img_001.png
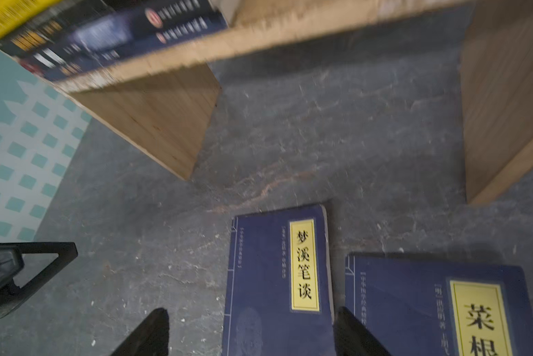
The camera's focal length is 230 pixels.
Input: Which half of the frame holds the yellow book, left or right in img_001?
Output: left
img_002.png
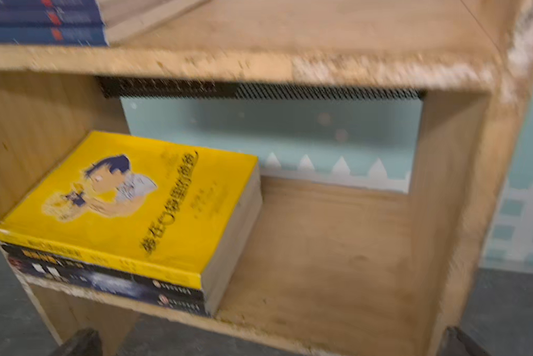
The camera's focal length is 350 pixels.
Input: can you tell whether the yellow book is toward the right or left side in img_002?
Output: left
